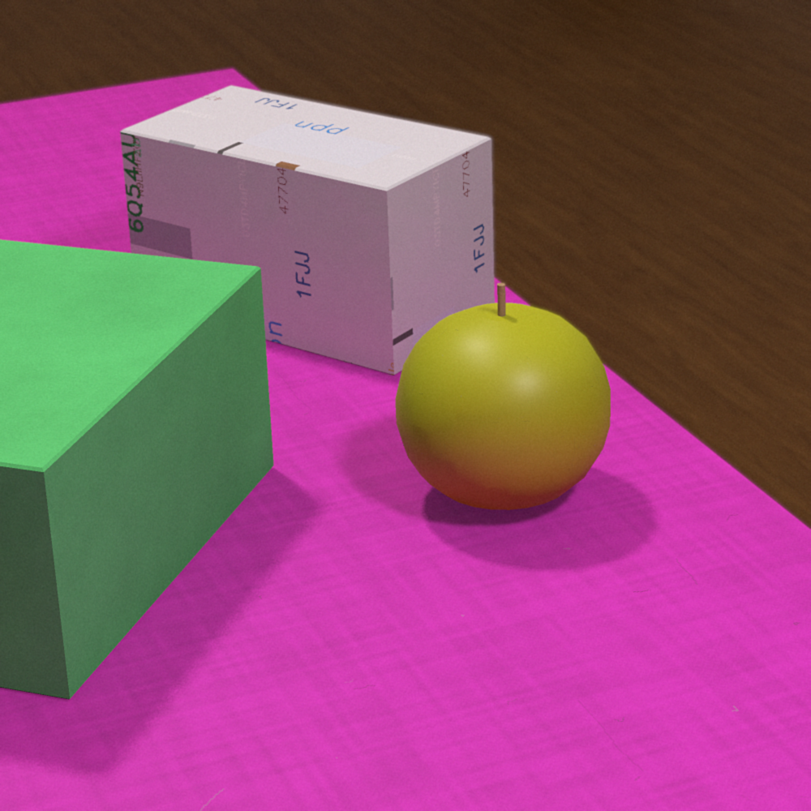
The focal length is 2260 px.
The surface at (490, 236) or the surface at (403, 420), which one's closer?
The surface at (403, 420)
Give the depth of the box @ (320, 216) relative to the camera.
796 mm
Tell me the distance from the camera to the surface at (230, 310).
694 mm
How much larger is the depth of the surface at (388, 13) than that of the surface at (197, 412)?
3083 mm
